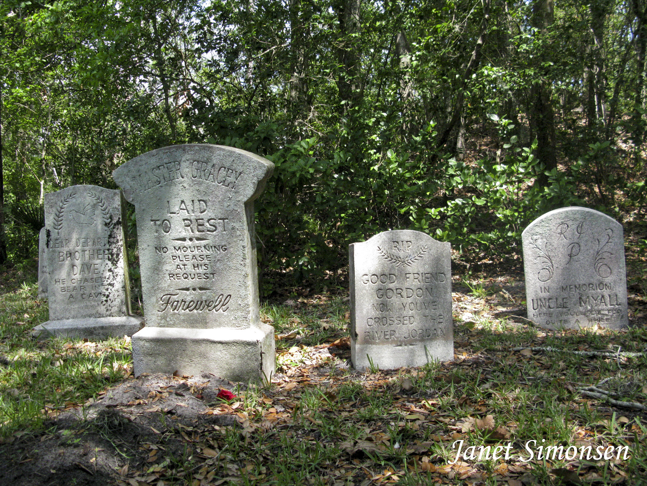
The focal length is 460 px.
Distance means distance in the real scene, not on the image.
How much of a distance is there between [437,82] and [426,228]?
9.13 feet

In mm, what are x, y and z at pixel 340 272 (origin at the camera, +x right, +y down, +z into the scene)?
(287, 505, 7973)

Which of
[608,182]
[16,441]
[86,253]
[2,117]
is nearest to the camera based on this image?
[16,441]

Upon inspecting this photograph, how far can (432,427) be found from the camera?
2.88 metres

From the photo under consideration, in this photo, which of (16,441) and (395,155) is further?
(395,155)

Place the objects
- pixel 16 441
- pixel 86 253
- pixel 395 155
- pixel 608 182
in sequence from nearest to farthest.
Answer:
pixel 16 441
pixel 86 253
pixel 395 155
pixel 608 182

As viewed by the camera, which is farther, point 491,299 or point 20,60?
point 20,60

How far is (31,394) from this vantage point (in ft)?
11.3

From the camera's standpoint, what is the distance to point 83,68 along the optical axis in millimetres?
6934

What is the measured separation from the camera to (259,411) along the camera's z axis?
3236 millimetres

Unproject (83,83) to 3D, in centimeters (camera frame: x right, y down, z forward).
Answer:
(-359, -239, 691)

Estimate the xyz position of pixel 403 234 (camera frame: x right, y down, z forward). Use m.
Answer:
(0.72, -0.07, 4.13)

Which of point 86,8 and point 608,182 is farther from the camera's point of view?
point 608,182

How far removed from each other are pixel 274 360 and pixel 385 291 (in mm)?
1160

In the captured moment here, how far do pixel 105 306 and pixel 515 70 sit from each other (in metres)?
7.33

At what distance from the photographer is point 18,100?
36.7ft

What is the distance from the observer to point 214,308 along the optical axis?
387cm

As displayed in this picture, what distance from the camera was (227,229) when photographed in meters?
3.78

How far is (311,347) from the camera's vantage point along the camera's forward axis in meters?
4.73

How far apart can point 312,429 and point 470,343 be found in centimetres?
223

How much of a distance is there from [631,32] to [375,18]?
7.46 m

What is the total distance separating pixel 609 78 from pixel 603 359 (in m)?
7.81

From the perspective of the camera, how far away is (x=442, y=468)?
246 centimetres
